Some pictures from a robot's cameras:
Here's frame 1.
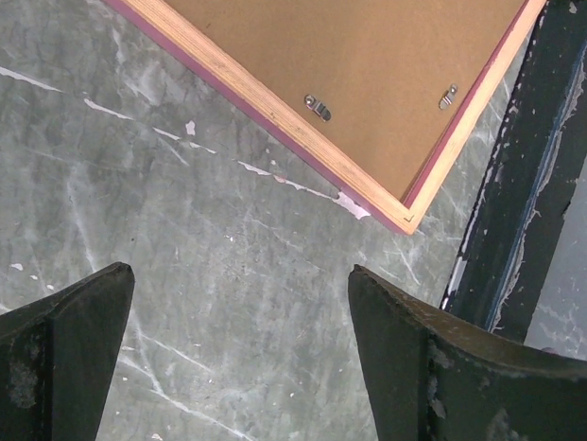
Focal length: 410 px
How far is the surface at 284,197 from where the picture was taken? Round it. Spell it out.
twenty-nine centimetres
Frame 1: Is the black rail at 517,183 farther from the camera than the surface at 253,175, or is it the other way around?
the black rail at 517,183
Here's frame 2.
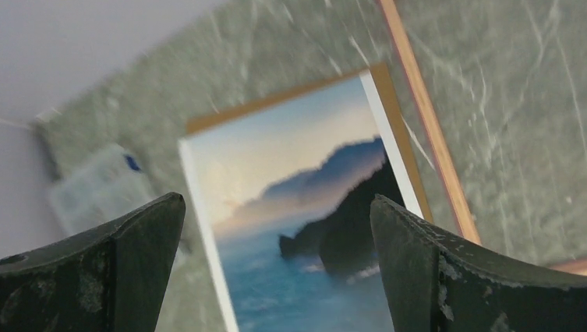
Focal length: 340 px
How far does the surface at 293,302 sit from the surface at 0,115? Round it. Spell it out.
fifty-three centimetres
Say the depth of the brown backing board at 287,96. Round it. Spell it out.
forty-eight centimetres
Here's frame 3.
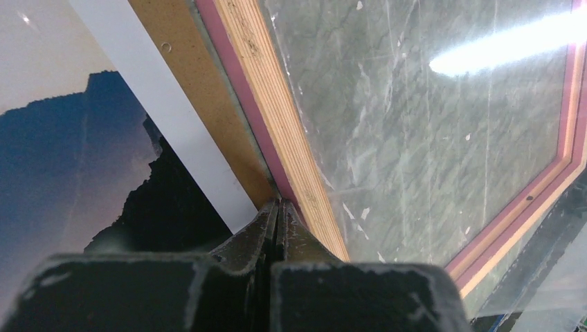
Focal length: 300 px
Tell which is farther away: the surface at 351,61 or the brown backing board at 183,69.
the surface at 351,61
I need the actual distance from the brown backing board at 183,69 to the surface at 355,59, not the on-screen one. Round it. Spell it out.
nine centimetres
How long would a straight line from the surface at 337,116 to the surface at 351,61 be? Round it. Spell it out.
three centimetres
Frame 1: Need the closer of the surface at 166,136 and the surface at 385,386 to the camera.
the surface at 385,386
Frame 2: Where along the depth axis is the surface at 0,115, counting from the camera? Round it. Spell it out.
fifty-one centimetres
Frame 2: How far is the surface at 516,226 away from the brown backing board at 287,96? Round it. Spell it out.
thirty-four centimetres
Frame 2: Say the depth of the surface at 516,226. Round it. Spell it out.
forty-two centimetres
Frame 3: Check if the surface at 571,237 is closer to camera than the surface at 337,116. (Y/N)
N
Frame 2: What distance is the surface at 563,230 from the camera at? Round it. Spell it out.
forty-one centimetres
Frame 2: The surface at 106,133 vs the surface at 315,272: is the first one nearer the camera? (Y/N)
N
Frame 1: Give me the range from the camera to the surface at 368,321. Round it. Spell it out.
twelve centimetres
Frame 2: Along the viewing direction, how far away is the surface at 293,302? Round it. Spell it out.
forty-five centimetres
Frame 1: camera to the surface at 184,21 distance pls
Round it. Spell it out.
twenty-two centimetres
